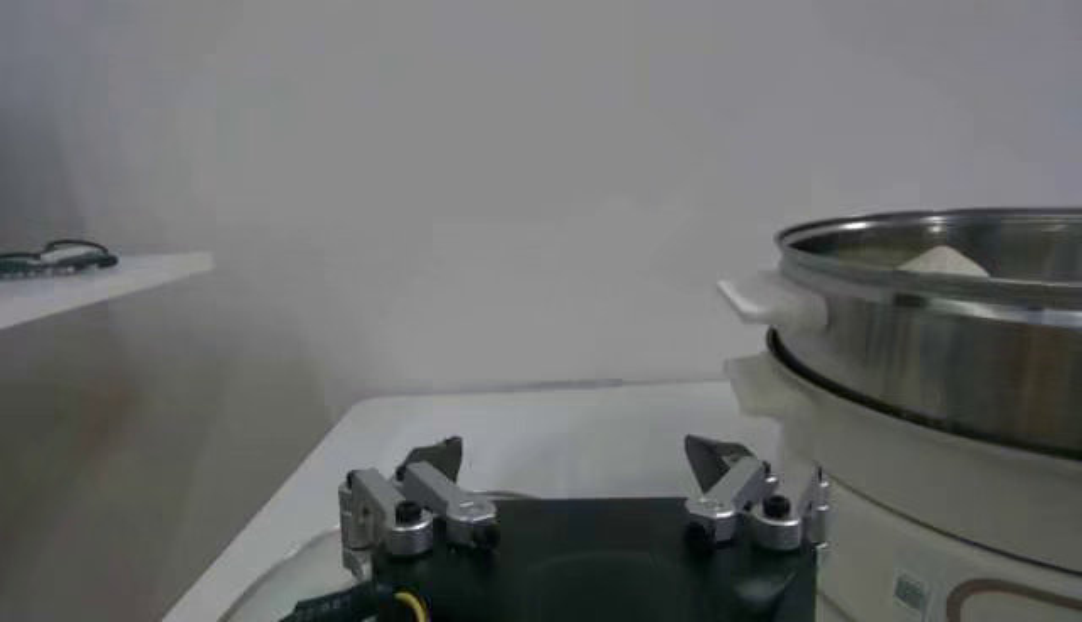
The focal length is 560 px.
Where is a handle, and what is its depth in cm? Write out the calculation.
Location: (768, 298)
Endpoints: (727, 300), (824, 300)
Span in pixels = 824 − 727 = 97 px
Actual span ≈ 5.2 cm
Depth = focal length × actual span ÷ span in pixels = 560 × 5.2 ÷ 97 = 30.0 cm
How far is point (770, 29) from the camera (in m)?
0.593
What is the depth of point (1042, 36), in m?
0.584
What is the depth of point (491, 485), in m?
0.507
